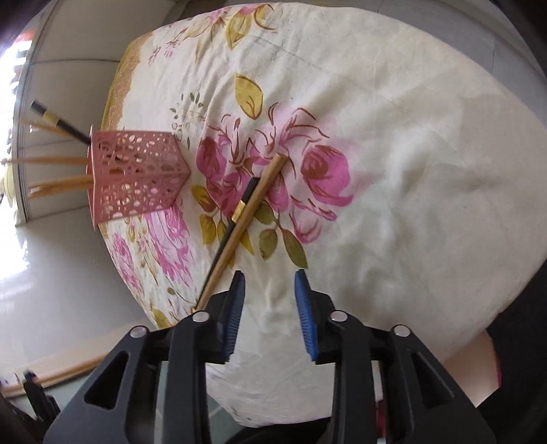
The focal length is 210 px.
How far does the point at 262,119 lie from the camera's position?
0.139m

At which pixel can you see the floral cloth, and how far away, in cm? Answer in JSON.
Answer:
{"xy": [410, 154], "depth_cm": 8.9}

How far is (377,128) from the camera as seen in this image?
9.7 cm

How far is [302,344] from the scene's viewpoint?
160 millimetres

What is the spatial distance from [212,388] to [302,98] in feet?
1.472

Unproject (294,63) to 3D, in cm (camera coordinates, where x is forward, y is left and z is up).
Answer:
(11.3, -1.7, 11.2)

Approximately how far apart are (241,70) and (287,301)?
7.65 inches

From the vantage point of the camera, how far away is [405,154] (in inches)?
3.59

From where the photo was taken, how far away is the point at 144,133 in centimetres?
18.2

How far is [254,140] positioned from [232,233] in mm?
77

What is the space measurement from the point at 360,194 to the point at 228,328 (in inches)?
3.84

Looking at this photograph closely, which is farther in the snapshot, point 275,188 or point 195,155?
point 195,155

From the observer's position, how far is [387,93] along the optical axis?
8.6 cm

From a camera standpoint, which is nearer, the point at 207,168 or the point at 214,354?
the point at 214,354

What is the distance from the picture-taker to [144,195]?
0.185m

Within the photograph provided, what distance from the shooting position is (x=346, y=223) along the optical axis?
0.121m

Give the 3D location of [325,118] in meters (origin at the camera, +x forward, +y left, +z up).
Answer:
(0.113, -0.034, 0.065)

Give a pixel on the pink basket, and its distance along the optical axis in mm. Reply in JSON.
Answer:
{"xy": [137, 174], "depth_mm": 155}

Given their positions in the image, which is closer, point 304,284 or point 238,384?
point 304,284
